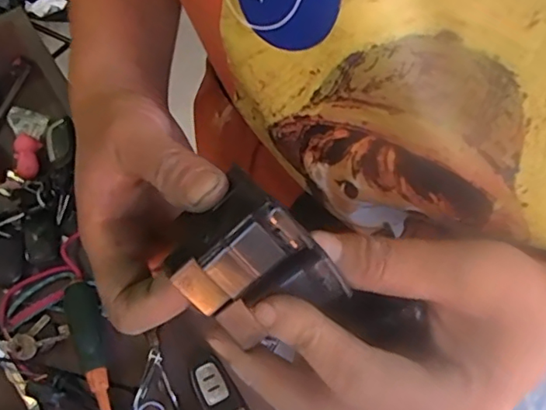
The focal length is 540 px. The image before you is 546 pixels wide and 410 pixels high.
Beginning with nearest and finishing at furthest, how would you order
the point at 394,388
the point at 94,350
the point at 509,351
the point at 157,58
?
the point at 394,388 → the point at 509,351 → the point at 157,58 → the point at 94,350

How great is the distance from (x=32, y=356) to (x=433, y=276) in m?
0.44

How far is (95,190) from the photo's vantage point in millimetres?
240

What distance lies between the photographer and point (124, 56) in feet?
0.95

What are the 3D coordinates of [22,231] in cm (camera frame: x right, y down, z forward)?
(-26.8, 2.9, 56.2)

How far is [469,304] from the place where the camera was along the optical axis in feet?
0.67

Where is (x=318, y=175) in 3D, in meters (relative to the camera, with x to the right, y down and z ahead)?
(0.022, -0.014, 0.264)

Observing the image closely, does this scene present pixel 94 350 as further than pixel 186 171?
Yes

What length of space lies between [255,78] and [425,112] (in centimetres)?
7.7

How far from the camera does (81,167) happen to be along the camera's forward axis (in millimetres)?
247

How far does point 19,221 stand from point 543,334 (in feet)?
1.68

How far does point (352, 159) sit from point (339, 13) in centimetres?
6.7

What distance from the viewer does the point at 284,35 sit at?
8.52 inches

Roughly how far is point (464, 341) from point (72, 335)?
42.6 cm

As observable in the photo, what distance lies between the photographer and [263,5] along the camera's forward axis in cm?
21.2

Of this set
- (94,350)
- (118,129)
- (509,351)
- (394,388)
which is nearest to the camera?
(394,388)

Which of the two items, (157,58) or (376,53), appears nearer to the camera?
(376,53)

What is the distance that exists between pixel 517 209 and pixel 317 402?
112 mm

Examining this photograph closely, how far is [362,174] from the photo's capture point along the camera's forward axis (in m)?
0.24

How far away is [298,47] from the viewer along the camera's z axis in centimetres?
21.7

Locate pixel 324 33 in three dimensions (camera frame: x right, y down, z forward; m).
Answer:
(0.019, -0.064, 0.205)

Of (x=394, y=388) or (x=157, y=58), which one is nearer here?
(x=394, y=388)

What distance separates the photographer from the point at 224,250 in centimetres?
18.5
